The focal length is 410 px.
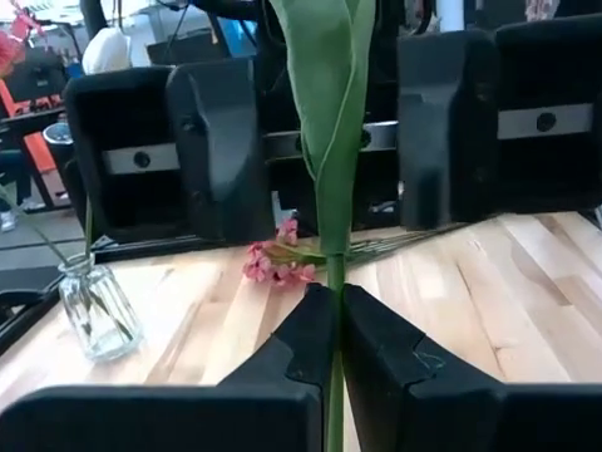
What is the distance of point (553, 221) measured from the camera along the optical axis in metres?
0.53

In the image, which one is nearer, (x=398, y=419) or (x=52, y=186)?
(x=398, y=419)

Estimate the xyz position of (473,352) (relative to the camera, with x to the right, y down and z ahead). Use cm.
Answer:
(15.0, 11.0, 35.1)

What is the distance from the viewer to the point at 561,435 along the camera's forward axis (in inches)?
1.41

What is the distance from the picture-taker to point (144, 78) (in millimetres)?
136

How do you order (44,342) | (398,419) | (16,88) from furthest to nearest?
1. (16,88)
2. (44,342)
3. (398,419)

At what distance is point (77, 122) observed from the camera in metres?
0.14

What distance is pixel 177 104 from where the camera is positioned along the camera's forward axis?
0.411 feet

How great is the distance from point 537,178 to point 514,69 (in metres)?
0.04

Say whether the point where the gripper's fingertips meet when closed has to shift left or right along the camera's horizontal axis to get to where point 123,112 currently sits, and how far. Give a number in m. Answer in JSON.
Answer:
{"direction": "left", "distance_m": 0.072}

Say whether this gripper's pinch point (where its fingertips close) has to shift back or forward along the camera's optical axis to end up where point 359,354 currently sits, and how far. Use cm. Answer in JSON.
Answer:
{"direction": "back", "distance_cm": 2.8}

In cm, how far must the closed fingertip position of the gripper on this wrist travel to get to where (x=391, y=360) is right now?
4.5

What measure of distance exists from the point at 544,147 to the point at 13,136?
170.91 inches

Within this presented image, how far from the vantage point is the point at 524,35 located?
0.12 metres

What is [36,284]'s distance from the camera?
2.66 metres

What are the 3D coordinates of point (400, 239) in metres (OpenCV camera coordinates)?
(0.138, 0.018, 0.562)

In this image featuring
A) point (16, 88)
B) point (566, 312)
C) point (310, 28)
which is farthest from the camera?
point (16, 88)

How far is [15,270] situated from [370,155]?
350.0 centimetres

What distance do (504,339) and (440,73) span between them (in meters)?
0.32

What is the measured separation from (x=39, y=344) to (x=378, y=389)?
542 mm

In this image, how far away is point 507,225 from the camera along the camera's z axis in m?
0.55

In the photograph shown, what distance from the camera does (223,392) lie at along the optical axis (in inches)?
1.37

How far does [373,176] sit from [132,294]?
1.624 feet

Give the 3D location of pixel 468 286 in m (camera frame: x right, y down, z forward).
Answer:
(0.180, 0.066, 0.436)

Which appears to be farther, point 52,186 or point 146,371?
point 52,186

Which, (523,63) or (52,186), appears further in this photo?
(52,186)

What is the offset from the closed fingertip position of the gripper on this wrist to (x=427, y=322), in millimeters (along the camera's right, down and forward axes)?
(114, 74, 288)
